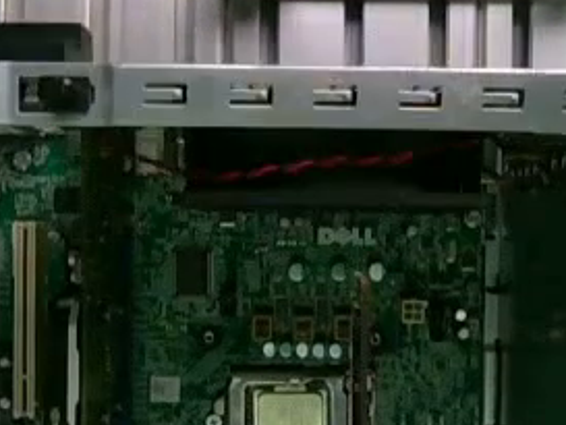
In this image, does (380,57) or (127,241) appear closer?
(127,241)

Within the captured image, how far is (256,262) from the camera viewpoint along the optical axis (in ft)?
1.217

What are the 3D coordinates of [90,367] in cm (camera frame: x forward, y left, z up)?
(30.4, 7.1, -5.8)

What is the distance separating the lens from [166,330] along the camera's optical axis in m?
0.370

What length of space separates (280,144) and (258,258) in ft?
0.501

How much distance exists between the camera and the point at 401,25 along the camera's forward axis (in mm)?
387

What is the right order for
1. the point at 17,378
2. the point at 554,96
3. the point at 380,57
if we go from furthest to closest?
the point at 380,57 > the point at 17,378 > the point at 554,96

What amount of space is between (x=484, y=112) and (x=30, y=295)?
0.224 m

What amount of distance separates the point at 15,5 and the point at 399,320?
22.8 cm

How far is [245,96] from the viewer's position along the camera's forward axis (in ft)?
0.706

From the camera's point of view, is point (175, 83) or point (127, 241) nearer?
point (175, 83)

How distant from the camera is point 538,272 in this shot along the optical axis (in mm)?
322

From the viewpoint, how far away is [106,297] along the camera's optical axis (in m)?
0.326

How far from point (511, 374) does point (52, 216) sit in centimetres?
21.6

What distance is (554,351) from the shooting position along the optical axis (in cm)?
29.7

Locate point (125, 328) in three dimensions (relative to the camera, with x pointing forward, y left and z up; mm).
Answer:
(355, 68, -50)

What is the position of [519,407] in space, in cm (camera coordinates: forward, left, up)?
(34.4, -10.1, -8.3)

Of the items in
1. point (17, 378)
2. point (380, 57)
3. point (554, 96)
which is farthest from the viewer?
point (380, 57)

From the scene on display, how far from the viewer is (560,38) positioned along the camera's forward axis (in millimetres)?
387

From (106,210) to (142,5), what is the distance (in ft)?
0.366

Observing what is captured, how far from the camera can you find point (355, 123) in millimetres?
215

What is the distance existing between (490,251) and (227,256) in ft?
0.396

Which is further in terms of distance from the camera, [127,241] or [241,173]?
[127,241]
